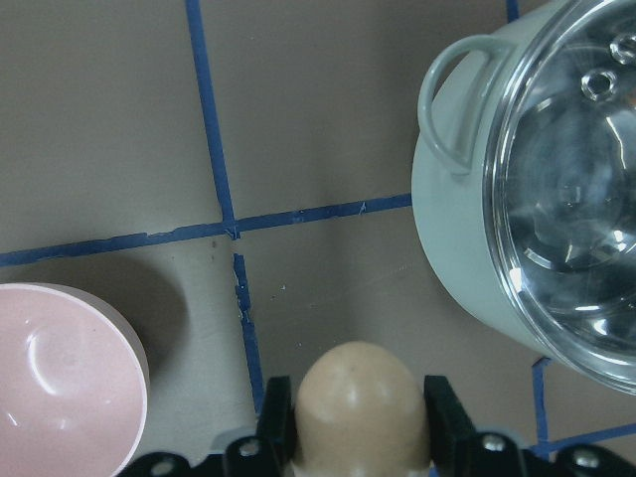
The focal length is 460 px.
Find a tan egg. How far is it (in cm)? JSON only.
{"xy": [361, 411], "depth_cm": 13.9}
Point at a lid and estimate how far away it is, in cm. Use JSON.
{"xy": [559, 183], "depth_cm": 33.2}
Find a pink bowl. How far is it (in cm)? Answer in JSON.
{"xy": [74, 370], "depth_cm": 34.4}
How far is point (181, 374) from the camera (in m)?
0.36
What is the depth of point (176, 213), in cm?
34.6
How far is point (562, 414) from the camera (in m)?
0.41
